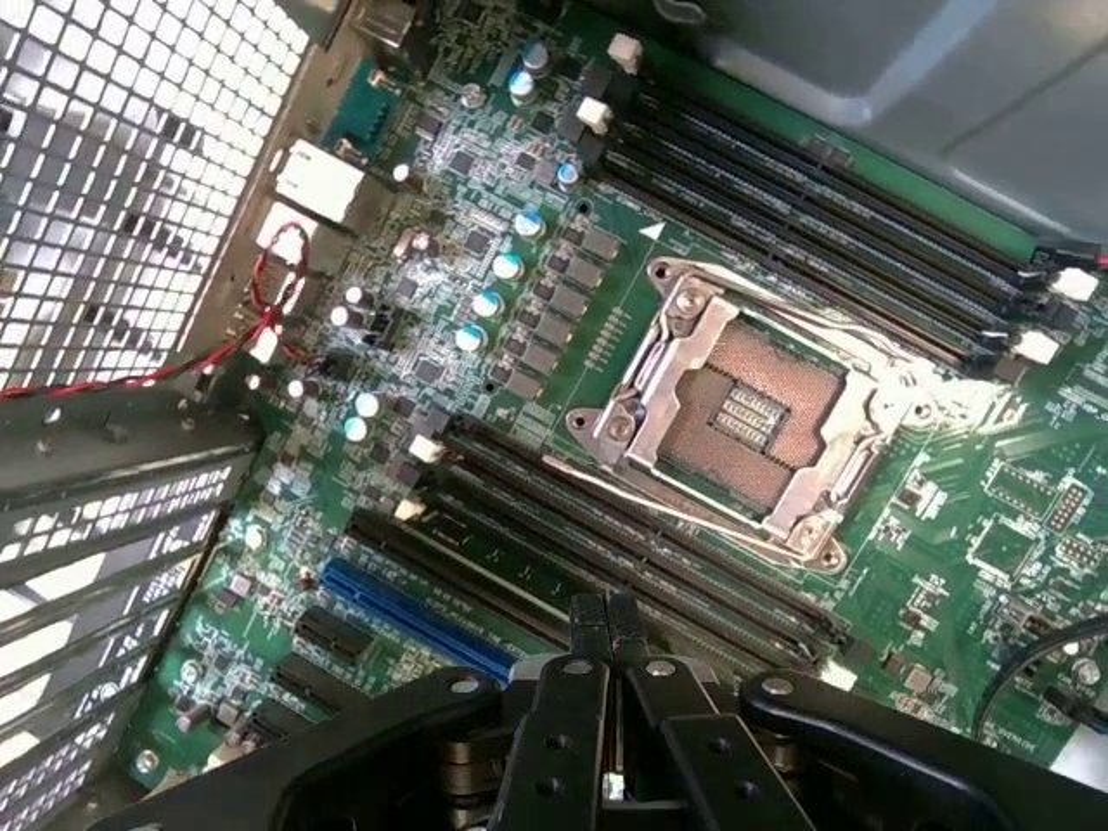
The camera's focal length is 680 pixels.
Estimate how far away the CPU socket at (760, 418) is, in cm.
21.5
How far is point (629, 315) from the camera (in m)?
0.223
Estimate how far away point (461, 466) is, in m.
0.229
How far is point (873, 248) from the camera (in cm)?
21.2
